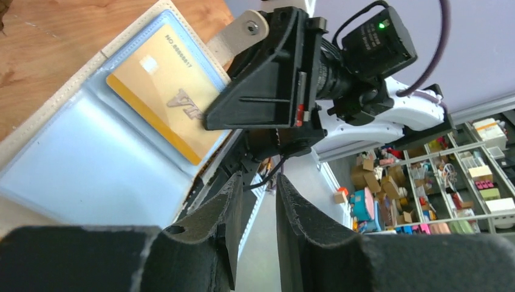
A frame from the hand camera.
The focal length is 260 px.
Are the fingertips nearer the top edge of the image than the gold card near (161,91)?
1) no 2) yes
1)
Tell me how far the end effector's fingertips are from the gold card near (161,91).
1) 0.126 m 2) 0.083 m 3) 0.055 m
2)
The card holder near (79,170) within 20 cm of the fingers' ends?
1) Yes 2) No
1)
